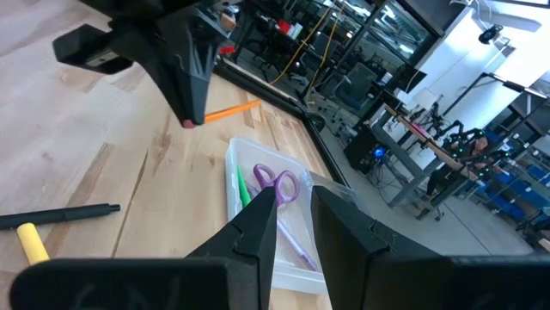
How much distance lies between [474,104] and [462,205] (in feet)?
5.84

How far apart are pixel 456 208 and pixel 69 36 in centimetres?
488.9

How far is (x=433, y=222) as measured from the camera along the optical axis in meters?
3.41

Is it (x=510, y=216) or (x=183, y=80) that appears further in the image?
(x=510, y=216)

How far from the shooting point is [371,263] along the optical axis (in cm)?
6.1

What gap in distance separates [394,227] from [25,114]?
2.91 meters

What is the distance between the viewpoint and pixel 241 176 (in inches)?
14.66

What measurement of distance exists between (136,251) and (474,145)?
3.68 metres

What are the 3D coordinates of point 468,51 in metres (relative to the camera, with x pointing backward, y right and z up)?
(-3.873, 2.734, 1.443)

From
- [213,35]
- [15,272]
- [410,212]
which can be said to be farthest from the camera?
[410,212]

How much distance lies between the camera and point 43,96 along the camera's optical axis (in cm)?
30.0

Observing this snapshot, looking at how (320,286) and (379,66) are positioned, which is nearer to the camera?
(320,286)

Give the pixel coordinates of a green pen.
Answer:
[243,186]

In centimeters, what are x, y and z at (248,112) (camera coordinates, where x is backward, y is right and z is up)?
(-61.2, -5.3, 9.2)

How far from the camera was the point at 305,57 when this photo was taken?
396.7cm

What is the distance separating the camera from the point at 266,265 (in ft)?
0.23

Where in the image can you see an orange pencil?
(234, 109)

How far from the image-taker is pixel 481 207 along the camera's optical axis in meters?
5.01

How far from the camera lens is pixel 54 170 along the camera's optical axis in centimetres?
23.9
